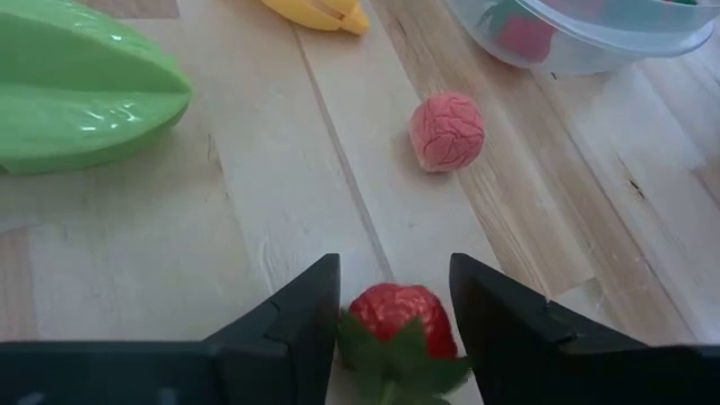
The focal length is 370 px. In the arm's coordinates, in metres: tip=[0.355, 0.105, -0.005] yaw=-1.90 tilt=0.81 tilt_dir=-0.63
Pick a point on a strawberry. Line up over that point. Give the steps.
Strawberry: at (401, 318)
Where the gripper would land: (379, 277)
Gap right in the picture ≈ -0.003 m
Gap up in the picture ≈ -0.016 m
Picture right, in the arm's axes = (cos(yaw), sin(yaw)) = (cos(-1.90), sin(-1.90)) = (-0.323, -0.946)
Picture up, in the arm's axes = (-sin(yaw), cos(yaw)) = (0.946, -0.323)
Move = gap right × picture right + gap up × picture up = -0.003 × (-0.323, -0.946) + (-0.016) × (0.946, -0.323) = (-0.014, 0.008) m
New position = tip + move = (0.355, 0.105) + (-0.014, 0.008) = (0.341, 0.113) m
Length of the move = √((-0.014)² + 0.008²) = 0.016 m
Lined up before the move (within 0.02 m)? 0.016 < 0.02, so yes
